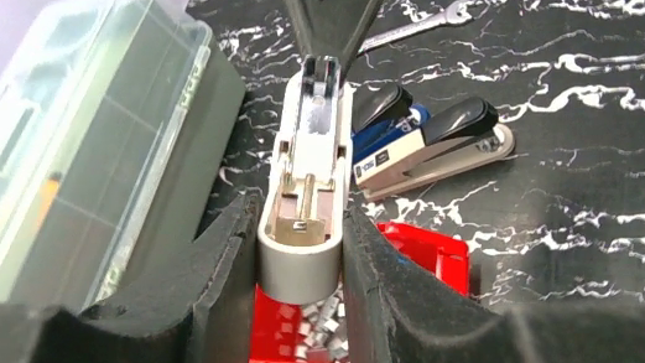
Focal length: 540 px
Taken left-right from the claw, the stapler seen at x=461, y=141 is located 0.141 metres to the right.
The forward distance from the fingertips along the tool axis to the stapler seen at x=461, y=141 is 0.232 metres.
